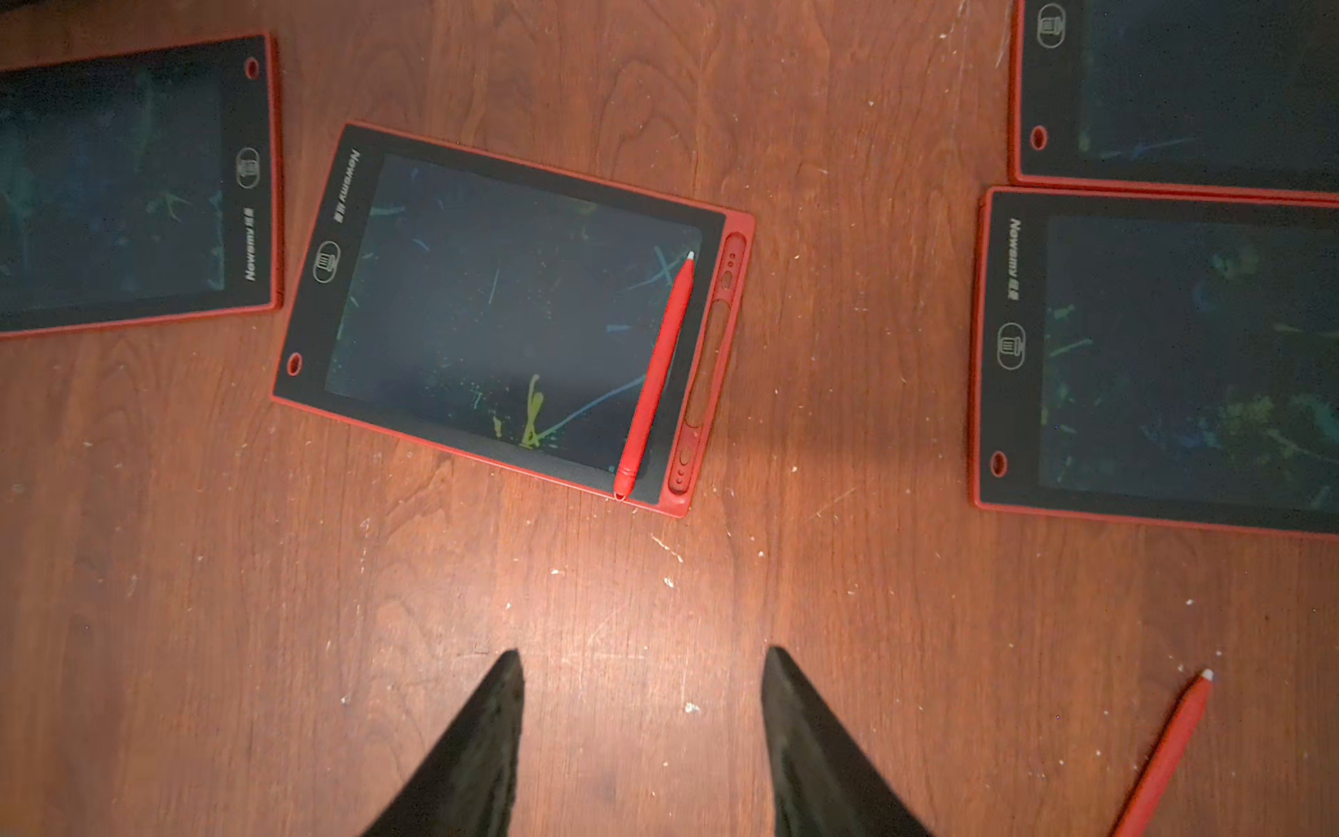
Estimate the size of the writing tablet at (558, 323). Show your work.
True size ≈ 22.3 cm
Edge pixels: (306, 257), (728, 369)
Apparent size = √((728 − 306)² + (369 − 257)²) = 437 px
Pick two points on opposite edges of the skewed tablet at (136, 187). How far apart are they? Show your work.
True size ≈ 13.7 cm
Edge pixels: (122, 56), (150, 319)
Apparent size = √((150 − 122)² + (319 − 56)²) = 264 px
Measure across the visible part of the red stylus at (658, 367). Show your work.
True size ≈ 11.5 cm
Edge pixels: (620, 498), (691, 259)
Apparent size = √((691 − 620)² + (498 − 259)²) = 249 px
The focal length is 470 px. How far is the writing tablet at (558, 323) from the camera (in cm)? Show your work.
Depth = focal length × true size ÷ apparent size = 470 × 22.3 ÷ 437 = 24.0 cm
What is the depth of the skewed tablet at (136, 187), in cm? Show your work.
Depth = focal length × true size ÷ apparent size = 470 × 13.7 ÷ 264 = 24.4 cm
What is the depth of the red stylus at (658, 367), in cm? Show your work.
Depth = focal length × true size ÷ apparent size = 470 × 11.5 ÷ 249 = 21.7 cm
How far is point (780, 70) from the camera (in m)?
0.240
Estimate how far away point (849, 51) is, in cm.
24.0
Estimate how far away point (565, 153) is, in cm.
24.2
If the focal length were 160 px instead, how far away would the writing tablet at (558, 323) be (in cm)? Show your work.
Depth = focal length × true size ÷ apparent size = 160 × 22.3 ÷ 437 = 8.2 cm
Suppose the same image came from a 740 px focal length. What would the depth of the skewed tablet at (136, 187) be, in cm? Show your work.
Depth = focal length × true size ÷ apparent size = 740 × 13.7 ÷ 264 = 38.4 cm
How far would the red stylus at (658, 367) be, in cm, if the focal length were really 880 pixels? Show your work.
Depth = focal length × true size ÷ apparent size = 880 × 11.5 ÷ 249 = 40.6 cm
